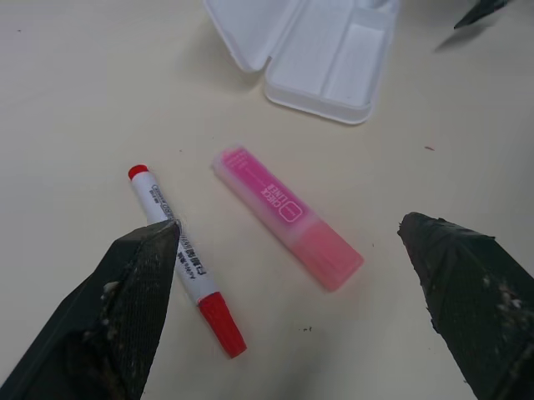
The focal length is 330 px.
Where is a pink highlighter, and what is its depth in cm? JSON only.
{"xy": [329, 257], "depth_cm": 17.8}
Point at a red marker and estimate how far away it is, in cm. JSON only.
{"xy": [203, 291], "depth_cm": 16.9}
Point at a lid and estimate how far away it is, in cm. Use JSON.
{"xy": [327, 46], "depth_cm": 27.7}
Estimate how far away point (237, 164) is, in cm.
20.7
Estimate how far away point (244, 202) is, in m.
0.20
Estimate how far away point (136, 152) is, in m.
0.23
